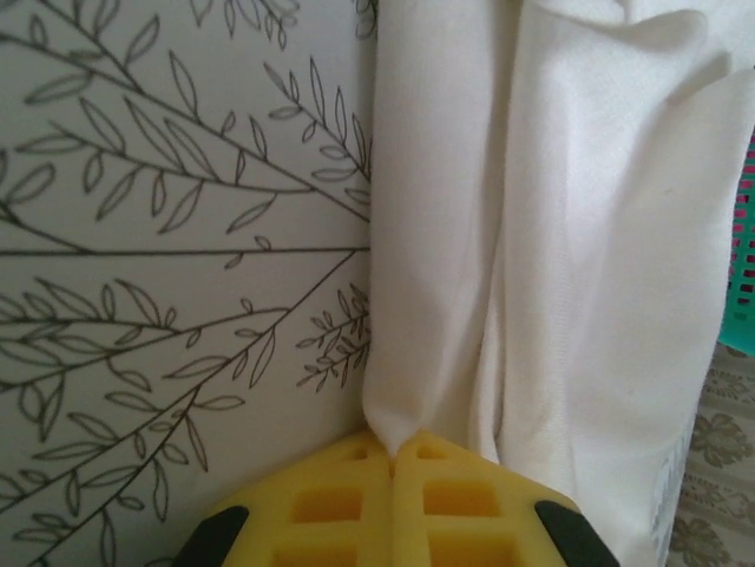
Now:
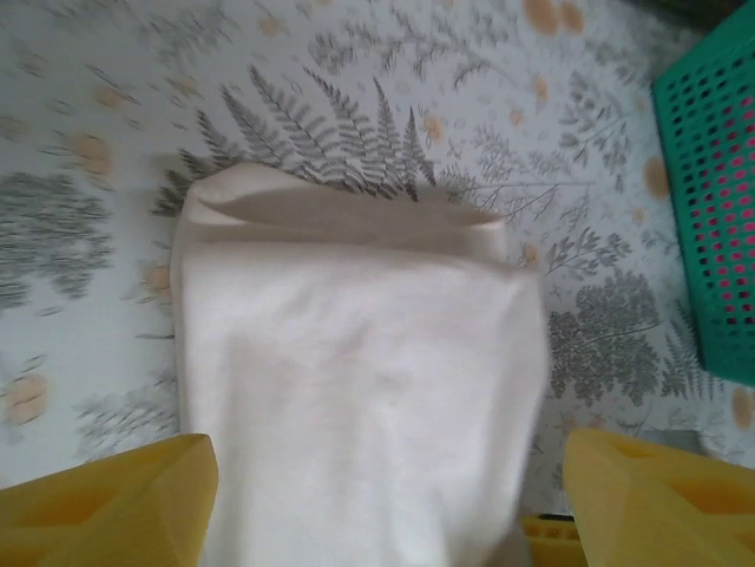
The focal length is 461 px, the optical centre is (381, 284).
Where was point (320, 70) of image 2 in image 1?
out of view
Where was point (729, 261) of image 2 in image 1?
out of view
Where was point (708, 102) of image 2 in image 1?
out of view
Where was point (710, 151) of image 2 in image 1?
out of view
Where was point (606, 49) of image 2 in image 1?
out of view
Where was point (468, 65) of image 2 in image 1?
out of view
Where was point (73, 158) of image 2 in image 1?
out of view
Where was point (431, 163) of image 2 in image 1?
out of view
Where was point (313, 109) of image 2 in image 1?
out of view
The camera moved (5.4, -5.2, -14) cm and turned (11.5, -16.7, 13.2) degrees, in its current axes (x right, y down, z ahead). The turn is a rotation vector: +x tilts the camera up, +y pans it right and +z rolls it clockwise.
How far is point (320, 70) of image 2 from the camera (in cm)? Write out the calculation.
Match in image 1: out of view, so can't triangulate
Depth by eye ≈ 24.8 cm
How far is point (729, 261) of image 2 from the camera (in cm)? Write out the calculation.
Match in image 1: out of view, so can't triangulate
Depth by eye ≈ 37.9 cm
